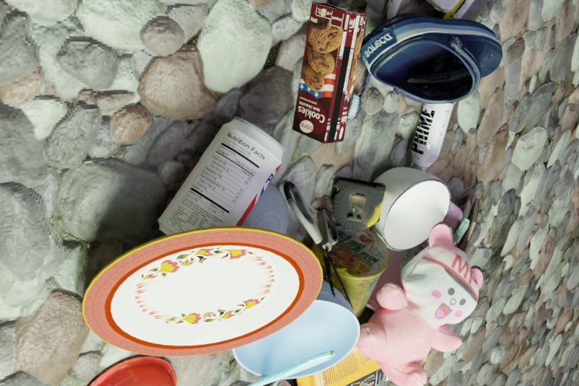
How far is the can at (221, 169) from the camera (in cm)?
65.7
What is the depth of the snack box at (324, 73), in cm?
72.1
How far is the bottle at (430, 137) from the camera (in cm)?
93.0
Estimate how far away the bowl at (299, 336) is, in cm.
80.1
